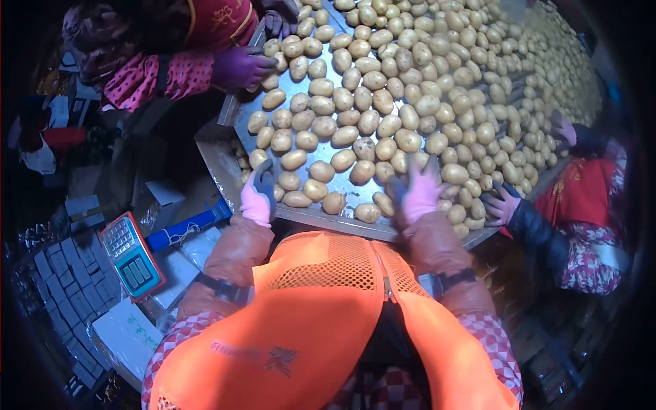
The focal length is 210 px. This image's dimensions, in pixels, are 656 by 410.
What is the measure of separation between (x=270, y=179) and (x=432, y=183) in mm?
365

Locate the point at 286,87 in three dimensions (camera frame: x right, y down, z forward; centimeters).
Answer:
(-9.4, -29.7, 50.7)

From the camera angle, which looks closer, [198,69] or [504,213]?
[198,69]

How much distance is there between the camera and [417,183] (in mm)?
424

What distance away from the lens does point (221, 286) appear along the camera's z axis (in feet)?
1.078

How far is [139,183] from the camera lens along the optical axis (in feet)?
3.519

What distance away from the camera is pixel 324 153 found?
528 millimetres

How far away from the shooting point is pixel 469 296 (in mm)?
265

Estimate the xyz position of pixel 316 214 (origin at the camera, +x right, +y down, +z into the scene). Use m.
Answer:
(-0.011, 0.040, 0.514)

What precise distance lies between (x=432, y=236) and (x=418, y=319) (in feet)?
0.730

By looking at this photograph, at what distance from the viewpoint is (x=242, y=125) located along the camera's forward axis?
0.533 metres

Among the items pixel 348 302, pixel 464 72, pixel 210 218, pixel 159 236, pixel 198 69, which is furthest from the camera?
pixel 210 218

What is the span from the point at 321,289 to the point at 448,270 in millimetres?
246

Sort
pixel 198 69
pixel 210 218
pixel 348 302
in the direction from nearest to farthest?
pixel 348 302
pixel 198 69
pixel 210 218

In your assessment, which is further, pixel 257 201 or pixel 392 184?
pixel 392 184

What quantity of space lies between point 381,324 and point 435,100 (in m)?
0.473

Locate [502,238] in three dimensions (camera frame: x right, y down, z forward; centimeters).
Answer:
(74.6, 16.6, 61.3)

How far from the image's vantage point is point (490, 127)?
39.2 centimetres

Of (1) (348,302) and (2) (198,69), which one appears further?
(2) (198,69)

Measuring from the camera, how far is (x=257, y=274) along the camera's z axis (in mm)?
355

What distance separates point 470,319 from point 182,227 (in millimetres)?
903

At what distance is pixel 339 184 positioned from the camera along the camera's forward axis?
541 mm

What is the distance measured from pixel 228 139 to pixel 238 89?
0.406 metres
